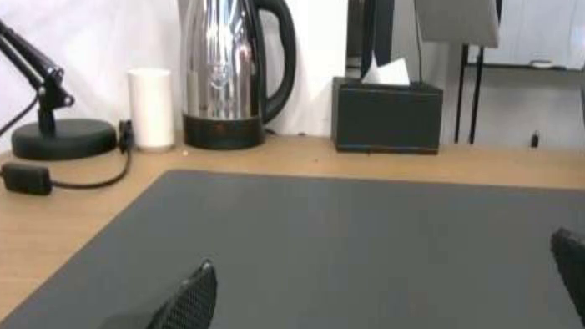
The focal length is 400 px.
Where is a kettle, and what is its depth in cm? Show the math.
Position in the image: (229, 107)
Edge pixels: (182, 56), (295, 56)
Apparent size = 295 − 182 = 113 px
True size ≈ 19.9 cm
Depth = focal length × true size / apparent size = 400 × 19.9 / 113 = 70.4 cm
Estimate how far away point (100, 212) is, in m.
0.45
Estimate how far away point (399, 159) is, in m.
0.73
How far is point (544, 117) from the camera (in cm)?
282.1
